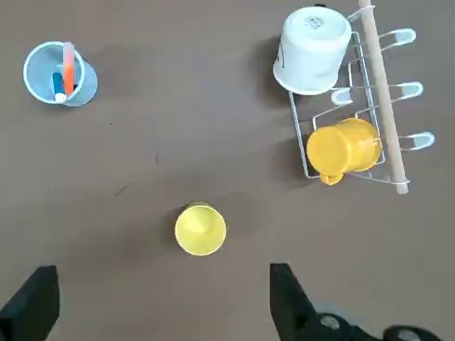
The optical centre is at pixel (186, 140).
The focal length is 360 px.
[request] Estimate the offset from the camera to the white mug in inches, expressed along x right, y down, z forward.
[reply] 6.5, -5.4, 18.0
